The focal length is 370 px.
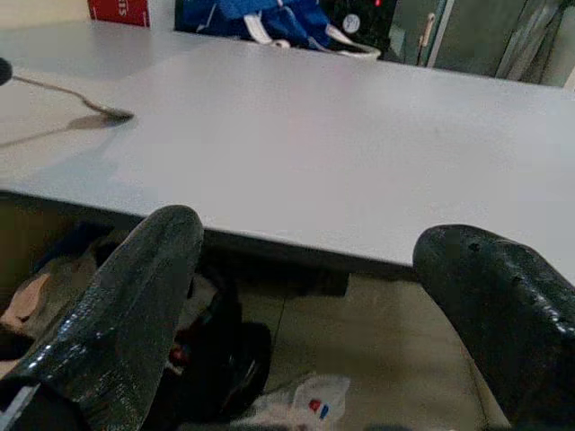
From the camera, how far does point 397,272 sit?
228 mm

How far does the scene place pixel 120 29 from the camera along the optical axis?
0.791 m

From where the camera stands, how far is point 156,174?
28.4 centimetres

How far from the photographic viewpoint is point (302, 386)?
2.809 feet

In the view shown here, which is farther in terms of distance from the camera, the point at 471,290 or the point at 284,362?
the point at 284,362

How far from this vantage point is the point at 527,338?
64 millimetres

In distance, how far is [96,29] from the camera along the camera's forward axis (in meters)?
0.767

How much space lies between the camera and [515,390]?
68 millimetres

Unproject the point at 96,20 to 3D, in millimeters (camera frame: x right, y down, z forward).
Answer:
(-454, -455, 863)

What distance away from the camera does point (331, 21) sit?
1034 mm

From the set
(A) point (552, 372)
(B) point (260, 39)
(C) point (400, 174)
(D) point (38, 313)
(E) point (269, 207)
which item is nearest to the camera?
(A) point (552, 372)

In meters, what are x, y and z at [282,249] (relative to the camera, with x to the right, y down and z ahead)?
(-0.003, 0.024, 0.233)

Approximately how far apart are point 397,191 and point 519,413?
0.824ft

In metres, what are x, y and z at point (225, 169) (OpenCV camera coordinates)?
(-0.051, -0.035, 0.305)

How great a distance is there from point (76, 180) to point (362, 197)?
0.215m

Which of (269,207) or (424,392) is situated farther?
(424,392)

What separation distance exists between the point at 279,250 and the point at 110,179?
142 millimetres

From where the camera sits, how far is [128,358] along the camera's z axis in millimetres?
62

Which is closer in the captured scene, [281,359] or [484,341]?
[484,341]

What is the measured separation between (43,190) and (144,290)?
234 millimetres

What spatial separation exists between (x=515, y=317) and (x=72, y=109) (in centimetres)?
42.1

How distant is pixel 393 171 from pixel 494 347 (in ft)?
0.923

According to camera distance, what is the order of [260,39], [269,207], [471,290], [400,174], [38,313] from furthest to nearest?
1. [260,39]
2. [38,313]
3. [400,174]
4. [269,207]
5. [471,290]
